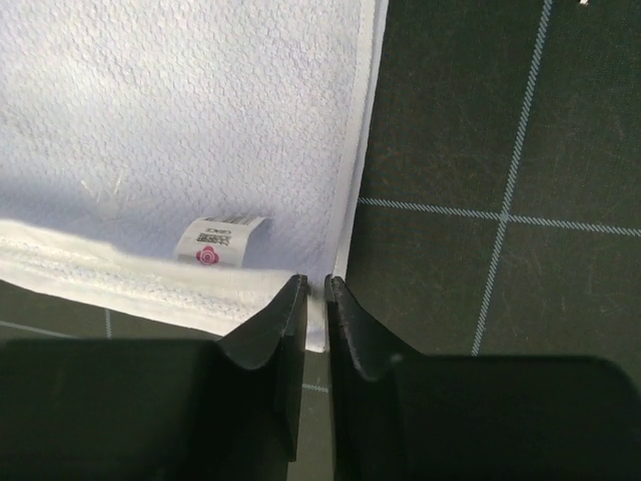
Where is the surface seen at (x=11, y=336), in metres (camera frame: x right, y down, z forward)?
(-0.208, 0.064, 0.260)

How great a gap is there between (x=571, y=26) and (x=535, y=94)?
0.028 metres

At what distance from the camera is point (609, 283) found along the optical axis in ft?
0.575

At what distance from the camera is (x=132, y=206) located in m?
0.212

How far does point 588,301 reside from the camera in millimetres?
179

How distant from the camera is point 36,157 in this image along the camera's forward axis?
0.709 feet

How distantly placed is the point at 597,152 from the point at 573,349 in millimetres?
92

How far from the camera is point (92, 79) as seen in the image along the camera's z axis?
0.201 m

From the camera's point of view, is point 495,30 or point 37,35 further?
point 37,35

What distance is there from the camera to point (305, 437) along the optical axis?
23.0cm

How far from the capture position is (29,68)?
0.679 feet

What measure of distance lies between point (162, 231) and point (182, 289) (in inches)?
1.31

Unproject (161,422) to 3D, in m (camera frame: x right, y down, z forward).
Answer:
(-0.013, 0.014, 0.031)

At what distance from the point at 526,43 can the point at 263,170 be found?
0.417 feet

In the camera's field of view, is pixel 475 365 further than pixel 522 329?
No

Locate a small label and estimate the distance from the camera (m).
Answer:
(215, 241), 0.182 m

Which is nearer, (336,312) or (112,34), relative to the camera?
(336,312)

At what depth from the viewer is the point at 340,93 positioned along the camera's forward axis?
17.7 cm
